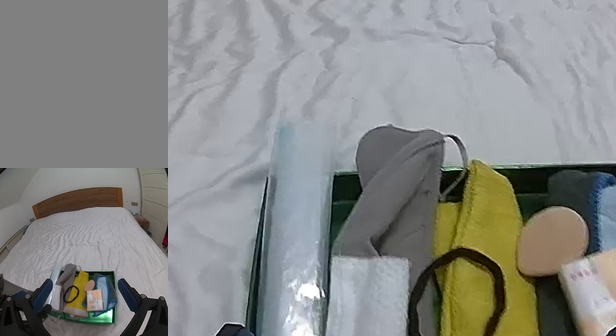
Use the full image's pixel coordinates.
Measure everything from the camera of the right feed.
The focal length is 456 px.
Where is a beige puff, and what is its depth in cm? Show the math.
Position in the image: (552, 242)
Endpoints: (517, 242), (587, 242)
Span in pixels = 587 − 517 = 70 px
Physical span ≈ 4.2 cm
Distance = focal length × physical span ÷ span in pixels = 456 × 4.2 ÷ 70 = 27.4 cm
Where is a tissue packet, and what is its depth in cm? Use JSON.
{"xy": [613, 298], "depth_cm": 22.2}
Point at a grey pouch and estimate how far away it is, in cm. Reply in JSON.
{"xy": [392, 210], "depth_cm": 26.1}
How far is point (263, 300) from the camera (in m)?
0.237
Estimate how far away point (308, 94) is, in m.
0.370
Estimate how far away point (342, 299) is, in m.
0.222
